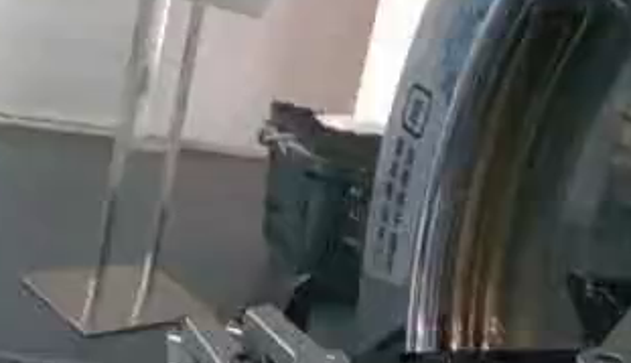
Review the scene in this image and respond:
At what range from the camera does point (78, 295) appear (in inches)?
57.85

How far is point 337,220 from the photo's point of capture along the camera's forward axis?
1.636 metres

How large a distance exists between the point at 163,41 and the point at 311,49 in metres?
0.678

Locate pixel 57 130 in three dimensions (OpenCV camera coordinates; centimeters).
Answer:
(-112.3, -23.1, 315.0)

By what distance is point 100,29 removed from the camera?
123.68 inches

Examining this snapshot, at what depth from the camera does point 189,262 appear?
69.97 inches

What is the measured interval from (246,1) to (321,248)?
60.9 centimetres

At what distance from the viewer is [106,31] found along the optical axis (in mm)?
3148

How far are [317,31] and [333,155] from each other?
1635 mm

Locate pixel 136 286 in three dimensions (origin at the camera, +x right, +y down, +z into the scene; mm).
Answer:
(-378, 225, 1544)

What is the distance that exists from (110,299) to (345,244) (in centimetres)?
53.0

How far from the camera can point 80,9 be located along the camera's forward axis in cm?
308.5

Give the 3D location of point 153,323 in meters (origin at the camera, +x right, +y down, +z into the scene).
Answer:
(-0.310, 0.274, 1.394)

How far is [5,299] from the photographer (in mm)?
1418

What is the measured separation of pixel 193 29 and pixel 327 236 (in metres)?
0.569

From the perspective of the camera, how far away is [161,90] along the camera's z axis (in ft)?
10.614

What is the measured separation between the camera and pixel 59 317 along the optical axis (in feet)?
4.493
